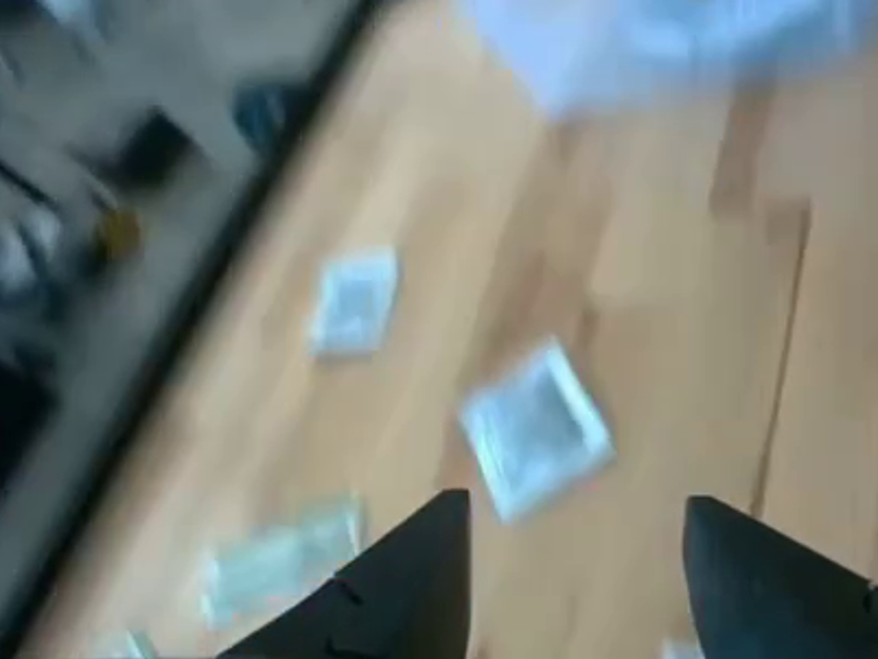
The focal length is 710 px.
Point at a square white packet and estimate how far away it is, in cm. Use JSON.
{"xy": [535, 425], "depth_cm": 28.2}
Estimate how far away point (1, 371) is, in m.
2.284
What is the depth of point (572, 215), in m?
0.335
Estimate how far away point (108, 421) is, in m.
0.417
